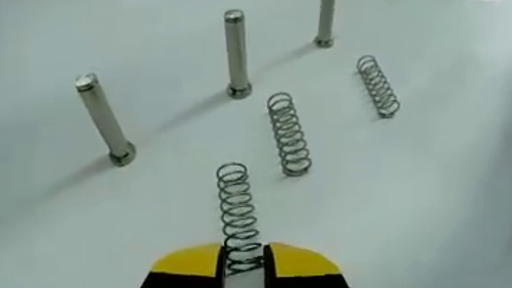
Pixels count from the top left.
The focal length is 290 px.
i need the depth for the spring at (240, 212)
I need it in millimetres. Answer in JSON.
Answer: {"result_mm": 136}
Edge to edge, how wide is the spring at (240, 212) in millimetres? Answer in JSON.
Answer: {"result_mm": 17}
